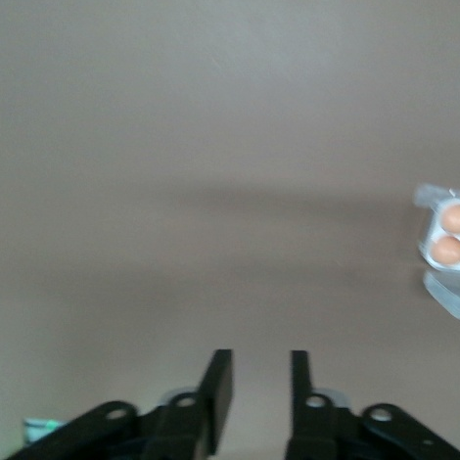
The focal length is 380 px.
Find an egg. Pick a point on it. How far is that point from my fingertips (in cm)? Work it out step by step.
Where the fingertips would meet: pixel (261, 372), depth ≈ 16.4 cm
Egg: pixel (456, 217), depth ≈ 49.4 cm
Forward = object depth - fingertip depth = 49.4 - 16.4 = 33.0 cm
Right of the fingertips ≈ 23.5 cm
Down from the fingertips ≈ -7.7 cm
Distance = sqrt(forward^2 + right^2 + down^2) = sqrt(33.0^2 + 23.5^2 + (-7.7)^2) = 41.2 cm
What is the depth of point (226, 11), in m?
0.436
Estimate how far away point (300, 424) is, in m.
0.107
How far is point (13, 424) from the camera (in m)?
0.609
